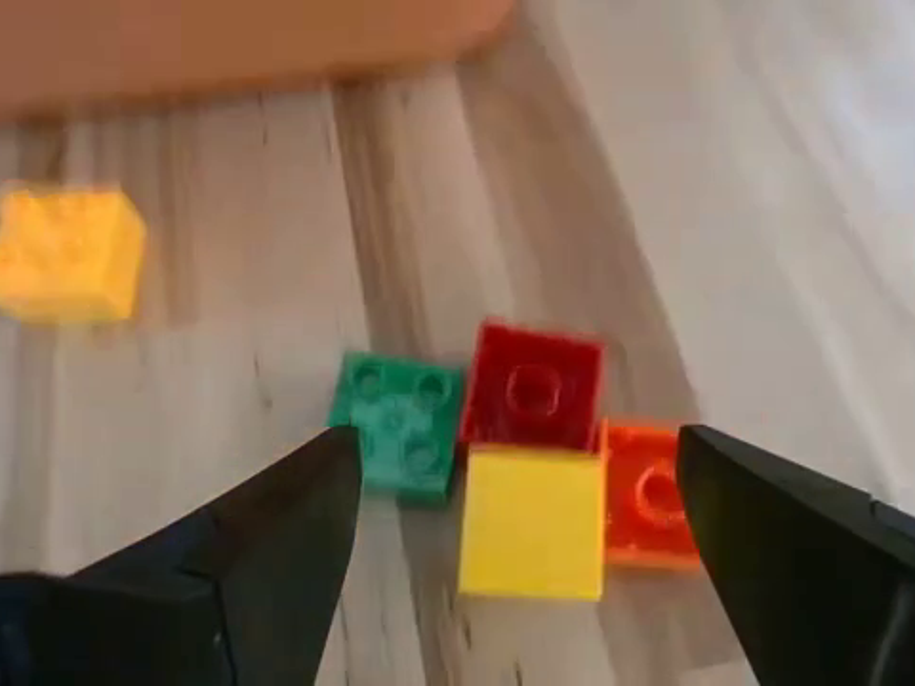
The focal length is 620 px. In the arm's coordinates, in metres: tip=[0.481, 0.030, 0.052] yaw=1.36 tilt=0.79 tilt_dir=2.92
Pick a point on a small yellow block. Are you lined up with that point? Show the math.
Small yellow block: at (534, 502)
Spot straight below the gripper: (514, 484)
Error right in the picture: about 0.004 m
Error up in the picture: about -0.003 m
Picture right, in the arm's axes = (cos(yaw), sin(yaw)) = (cos(1.36), sin(1.36)) = (0.209, 0.978)
Picture up, in the arm's axes = (-sin(yaw), cos(yaw)) = (-0.978, 0.209)
Move = error right * picture right + error up * picture up = 0.004 * (0.209, 0.978) + (-0.003) * (-0.978, 0.209) = (0.004, 0.003) m
Goal = tip + move = (0.481, 0.030) + (0.004, 0.003) = (0.485, 0.033) m
Length of the move = sqrt(0.004^2 + 0.003^2) = 0.005 m
Lined up (within 0.02 m)? 0.005 < 0.02, so yes
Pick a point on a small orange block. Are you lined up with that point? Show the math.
Small orange block: at (649, 534)
Spot straight below the gripper: (514, 484)
Error right in the picture: about 0.031 m
Error up in the picture: about -0.009 m
Picture right, in the arm's axes = (cos(yaw), sin(yaw)) = (cos(1.36), sin(1.36)) = (0.209, 0.978)
Picture up, in the arm's axes = (-sin(yaw), cos(yaw)) = (-0.978, 0.209)
Move = error right * picture right + error up * picture up = 0.031 * (0.209, 0.978) + (-0.009) * (-0.978, 0.209) = (0.015, 0.028) m
Goal = tip + move = (0.481, 0.030) + (0.015, 0.028) = (0.496, 0.058) m
Length of the move = sqrt(0.015^2 + 0.028^2) = 0.032 m
Lined up (within 0.02 m)? 0.032 >= 0.02, so no
